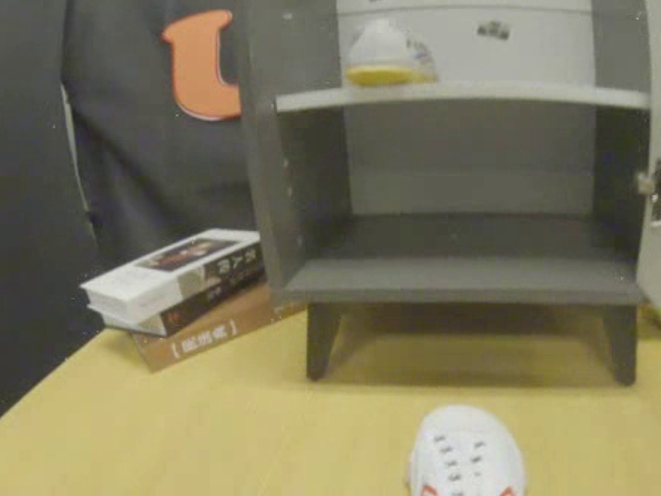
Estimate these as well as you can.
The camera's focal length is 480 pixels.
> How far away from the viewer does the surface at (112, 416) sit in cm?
50.4
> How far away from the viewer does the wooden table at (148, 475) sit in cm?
39.1
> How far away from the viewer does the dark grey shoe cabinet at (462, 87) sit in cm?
41.3
